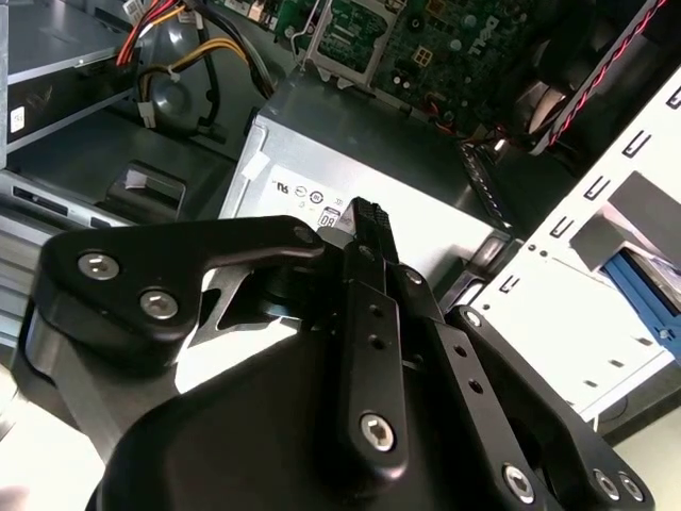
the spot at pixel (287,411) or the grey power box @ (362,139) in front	spot at pixel (287,411)
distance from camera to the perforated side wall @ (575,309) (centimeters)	44
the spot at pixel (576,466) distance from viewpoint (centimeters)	8
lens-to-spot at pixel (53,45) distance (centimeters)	23
